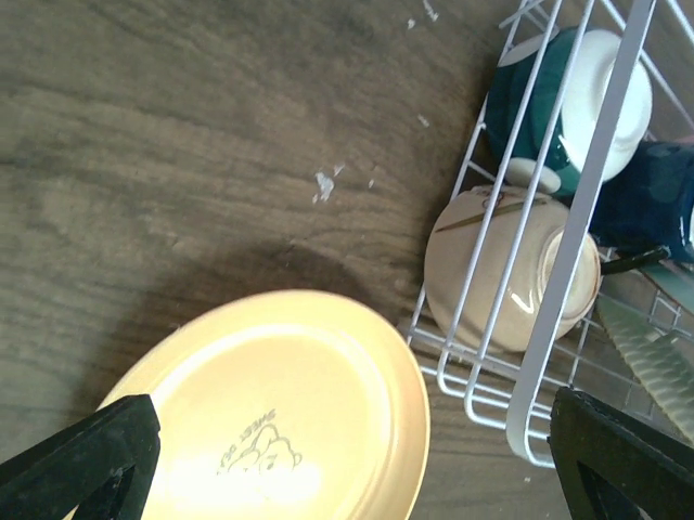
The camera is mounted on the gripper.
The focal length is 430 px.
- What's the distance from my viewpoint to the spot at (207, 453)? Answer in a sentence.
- Seen from the camera, the spot at (207, 453) lies at a depth of 8.7 inches.
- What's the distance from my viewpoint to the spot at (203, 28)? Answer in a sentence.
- Seen from the camera, the spot at (203, 28) lies at a depth of 8.0 inches.
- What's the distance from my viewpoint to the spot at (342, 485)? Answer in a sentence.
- Seen from the camera, the spot at (342, 485) lies at a depth of 10.6 inches.
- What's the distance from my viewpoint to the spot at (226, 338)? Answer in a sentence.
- Seen from the camera, the spot at (226, 338) lies at a depth of 8.2 inches.
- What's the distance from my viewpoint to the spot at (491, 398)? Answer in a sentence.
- Seen from the camera, the spot at (491, 398) lies at a depth of 13.5 inches.
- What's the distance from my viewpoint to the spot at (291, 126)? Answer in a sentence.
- Seen from the camera, the spot at (291, 126) lies at a depth of 9.1 inches.
